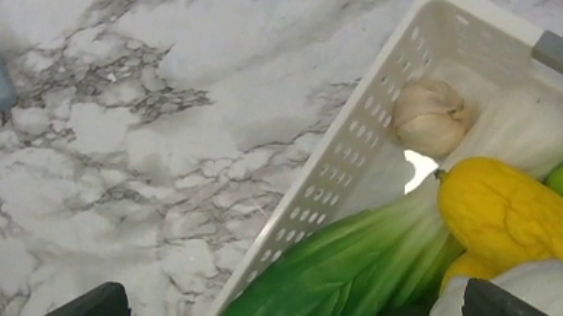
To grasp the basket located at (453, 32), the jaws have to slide right.
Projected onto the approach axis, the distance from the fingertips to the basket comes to 204mm.
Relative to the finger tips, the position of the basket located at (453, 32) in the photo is higher.
